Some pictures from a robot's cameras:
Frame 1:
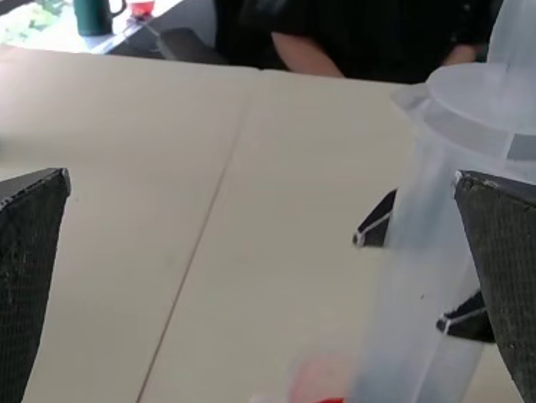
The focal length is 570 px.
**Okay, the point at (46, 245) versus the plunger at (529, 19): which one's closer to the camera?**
The point at (46, 245).

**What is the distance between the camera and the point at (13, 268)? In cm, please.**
7.4 cm.

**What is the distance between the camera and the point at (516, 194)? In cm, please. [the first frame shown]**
8.9 cm.

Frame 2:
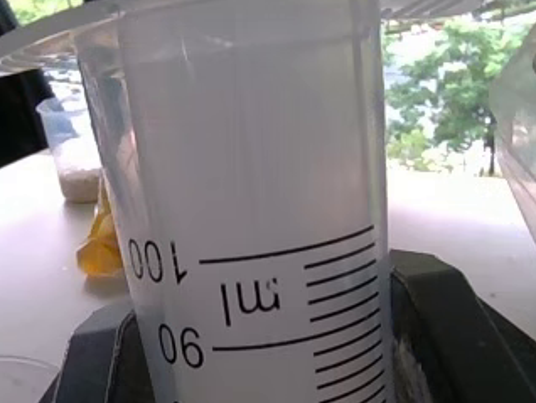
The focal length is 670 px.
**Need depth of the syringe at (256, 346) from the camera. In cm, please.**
7.4 cm.

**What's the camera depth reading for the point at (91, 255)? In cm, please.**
50.8 cm.

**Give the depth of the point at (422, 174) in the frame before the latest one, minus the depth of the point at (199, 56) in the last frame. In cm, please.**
9.3 cm.

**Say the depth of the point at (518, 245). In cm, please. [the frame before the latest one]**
8.8 cm.

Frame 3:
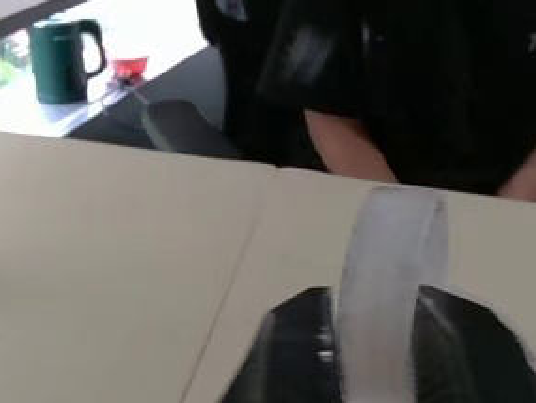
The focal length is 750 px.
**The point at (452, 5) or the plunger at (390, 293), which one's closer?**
The plunger at (390, 293).

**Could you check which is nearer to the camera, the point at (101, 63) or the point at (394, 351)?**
The point at (394, 351).

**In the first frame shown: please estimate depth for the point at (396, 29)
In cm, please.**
92.7 cm.

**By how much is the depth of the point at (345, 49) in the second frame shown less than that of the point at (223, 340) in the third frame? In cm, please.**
39.4 cm.

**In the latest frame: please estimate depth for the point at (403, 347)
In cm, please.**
9.6 cm.

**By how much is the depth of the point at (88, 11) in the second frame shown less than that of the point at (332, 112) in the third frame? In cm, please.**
84.8 cm.

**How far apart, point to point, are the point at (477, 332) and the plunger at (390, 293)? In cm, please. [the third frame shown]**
1.5 cm.

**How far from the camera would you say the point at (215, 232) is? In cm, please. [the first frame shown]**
46.7 cm.

